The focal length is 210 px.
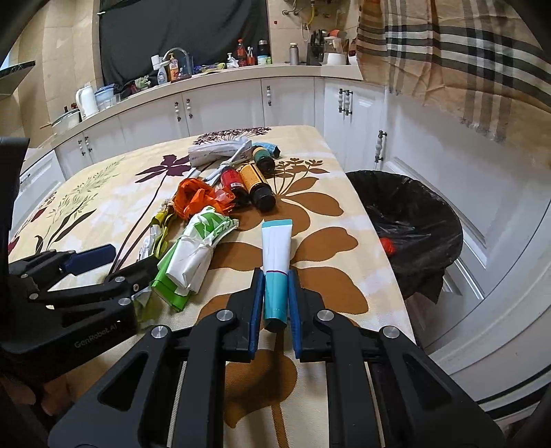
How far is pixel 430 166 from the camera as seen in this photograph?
1.424 ft

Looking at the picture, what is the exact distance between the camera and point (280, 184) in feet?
0.803

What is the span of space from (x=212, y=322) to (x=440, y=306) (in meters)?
0.598

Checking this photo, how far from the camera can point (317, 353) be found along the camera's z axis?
0.061 m

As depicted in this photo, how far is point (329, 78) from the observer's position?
2.979 feet

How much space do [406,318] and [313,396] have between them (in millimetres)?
77

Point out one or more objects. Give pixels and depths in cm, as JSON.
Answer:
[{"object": "white-and-teal tube", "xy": [276, 255], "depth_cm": 13.0}, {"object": "desk", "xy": [330, 214], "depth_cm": 19.5}, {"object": "black-lined bin", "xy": [406, 221], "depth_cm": 41.3}]

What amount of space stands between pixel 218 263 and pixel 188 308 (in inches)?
1.72

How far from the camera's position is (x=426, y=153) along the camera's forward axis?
43.8 cm

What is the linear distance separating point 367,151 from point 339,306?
768 millimetres

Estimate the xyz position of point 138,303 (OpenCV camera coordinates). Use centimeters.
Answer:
(-9.4, 5.5, 11.4)

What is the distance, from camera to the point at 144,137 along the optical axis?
1.015m

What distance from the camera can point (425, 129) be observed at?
413mm

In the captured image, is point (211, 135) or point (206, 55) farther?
point (206, 55)

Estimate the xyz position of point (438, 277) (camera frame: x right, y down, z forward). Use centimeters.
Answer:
(24.2, 8.4, 24.2)

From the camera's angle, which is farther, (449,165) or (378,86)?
(378,86)

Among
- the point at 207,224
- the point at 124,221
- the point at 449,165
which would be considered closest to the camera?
the point at 207,224

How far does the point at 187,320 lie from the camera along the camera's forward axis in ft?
0.398
